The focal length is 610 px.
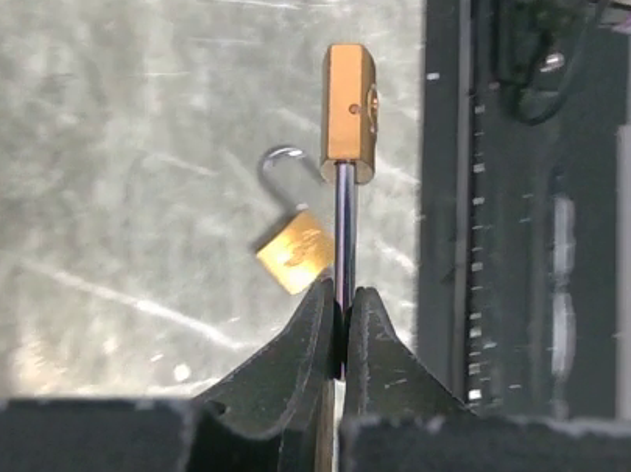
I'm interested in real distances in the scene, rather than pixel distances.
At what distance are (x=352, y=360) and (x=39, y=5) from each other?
0.290 meters

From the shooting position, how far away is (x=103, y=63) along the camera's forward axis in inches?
12.55

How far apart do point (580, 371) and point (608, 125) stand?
0.558ft

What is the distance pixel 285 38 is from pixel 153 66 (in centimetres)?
7.4

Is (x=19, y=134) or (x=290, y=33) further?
(x=290, y=33)

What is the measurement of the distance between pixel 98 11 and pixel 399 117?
0.565ft

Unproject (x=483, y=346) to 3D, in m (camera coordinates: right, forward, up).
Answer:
(0.107, 0.378, -0.070)

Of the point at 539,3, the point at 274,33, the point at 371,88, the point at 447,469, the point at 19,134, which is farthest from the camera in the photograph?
the point at 539,3

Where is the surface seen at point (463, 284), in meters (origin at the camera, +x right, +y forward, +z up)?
(0.094, 0.380, -0.031)

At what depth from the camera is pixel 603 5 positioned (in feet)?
1.248

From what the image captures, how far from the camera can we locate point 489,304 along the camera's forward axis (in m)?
0.379

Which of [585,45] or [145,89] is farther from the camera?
[585,45]

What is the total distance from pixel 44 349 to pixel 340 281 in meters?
0.226

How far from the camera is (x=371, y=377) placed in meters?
0.088

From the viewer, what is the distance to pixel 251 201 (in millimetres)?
339

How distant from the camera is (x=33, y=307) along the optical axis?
31.0 cm

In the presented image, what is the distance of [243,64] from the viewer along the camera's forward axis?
33.9 centimetres

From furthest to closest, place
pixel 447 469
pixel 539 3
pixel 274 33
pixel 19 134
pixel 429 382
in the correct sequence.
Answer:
pixel 539 3 > pixel 274 33 > pixel 19 134 > pixel 429 382 > pixel 447 469

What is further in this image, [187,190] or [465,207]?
[465,207]

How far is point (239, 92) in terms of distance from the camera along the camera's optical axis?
13.29 inches

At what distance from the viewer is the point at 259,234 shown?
340mm

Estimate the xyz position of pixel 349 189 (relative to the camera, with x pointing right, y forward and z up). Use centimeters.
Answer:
(0.8, 13.2, 1.0)

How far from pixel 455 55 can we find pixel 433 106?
0.039m
